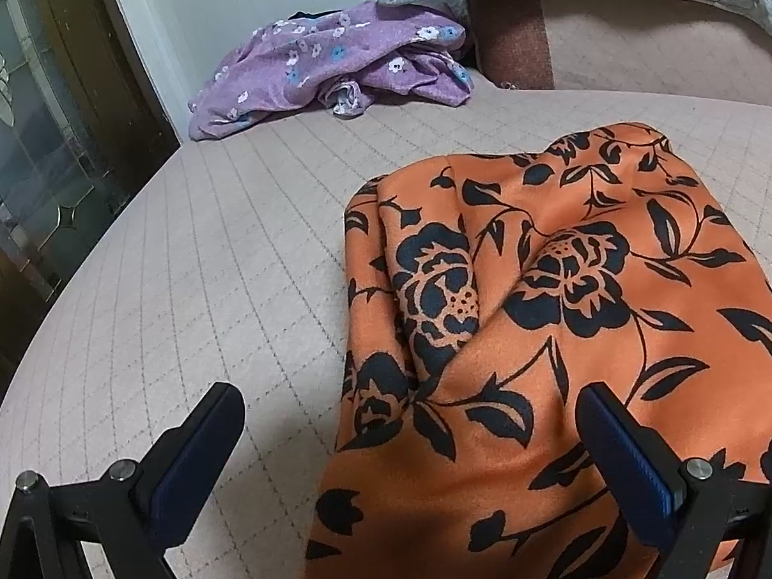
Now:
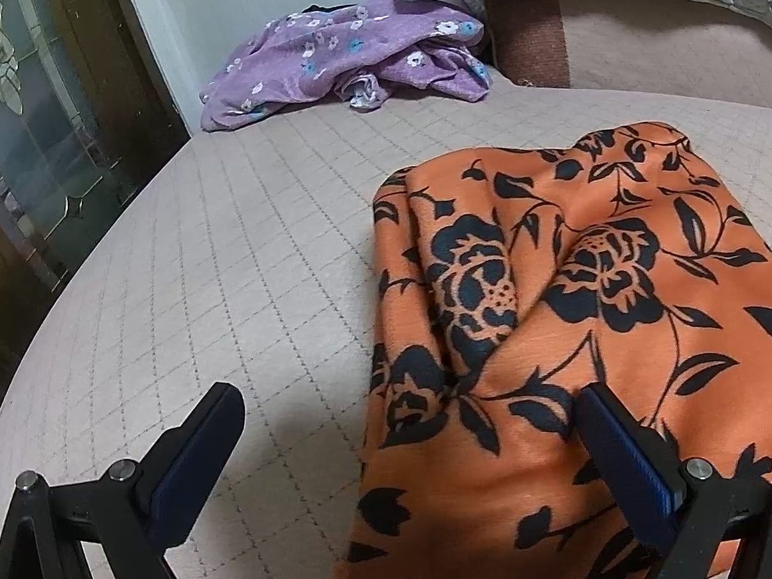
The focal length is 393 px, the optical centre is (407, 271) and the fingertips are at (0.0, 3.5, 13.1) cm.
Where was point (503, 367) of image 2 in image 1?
[460, 374]
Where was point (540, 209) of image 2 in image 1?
[507, 216]
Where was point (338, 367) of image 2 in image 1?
[315, 373]
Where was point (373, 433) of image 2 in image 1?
[343, 437]
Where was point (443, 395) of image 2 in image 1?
[406, 401]
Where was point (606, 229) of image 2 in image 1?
[573, 234]
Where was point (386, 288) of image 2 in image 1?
[354, 297]
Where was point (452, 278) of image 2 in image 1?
[415, 286]
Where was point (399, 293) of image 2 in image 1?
[365, 302]
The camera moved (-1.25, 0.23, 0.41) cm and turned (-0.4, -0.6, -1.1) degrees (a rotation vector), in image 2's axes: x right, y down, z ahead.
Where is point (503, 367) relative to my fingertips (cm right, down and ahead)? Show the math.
Same point in image 1: (460, 374)
Lens distortion: small
Corrected for the turn = (460, 374) rotated by (0.4, 0.6, 1.1) degrees = (462, 372)
Shift in x = 462 - 503 = -41 px
Pixels from centre = 462 - 407 = 55 px
Depth = (focal length * move right - pixels from centre * move ahead) / shift = (393 * (-1.25) - 55 * 0.41) / (-41) = (-491.25 - 22.55) / (-41) = -513.8 / (-41) = 12.5 cm
Right of the camera: about 3.2 cm
Down from the camera: about 3.2 cm
Offset = (right, down, depth) - fingertips = (3.2, 3.2, 12.5) - (0.0, 3.5, 13.1) = (3.2, -0.3, -0.6) cm
Between the fingers? maybe
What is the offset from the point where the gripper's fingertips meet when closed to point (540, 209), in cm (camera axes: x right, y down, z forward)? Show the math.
Same point in image 1: (507, 216)
Lens distortion: too large to triangulate
Depth by eye: about 16.9 cm
Right of the camera: about 6.0 cm
Down from the camera: about -2.8 cm
Offset = (right, down, depth) - fingertips = (6.0, -2.8, 16.9) - (0.0, 3.5, 13.1) = (6.0, -6.3, 3.8) cm
Between the fingers? no
